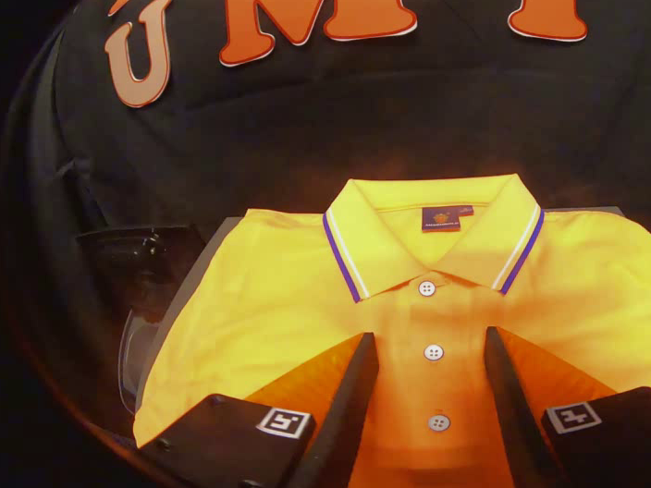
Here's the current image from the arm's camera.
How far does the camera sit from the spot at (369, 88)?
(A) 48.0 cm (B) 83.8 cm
(A)
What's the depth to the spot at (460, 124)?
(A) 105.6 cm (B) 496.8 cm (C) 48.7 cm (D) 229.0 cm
(C)
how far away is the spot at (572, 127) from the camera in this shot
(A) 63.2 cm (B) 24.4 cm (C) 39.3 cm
(C)
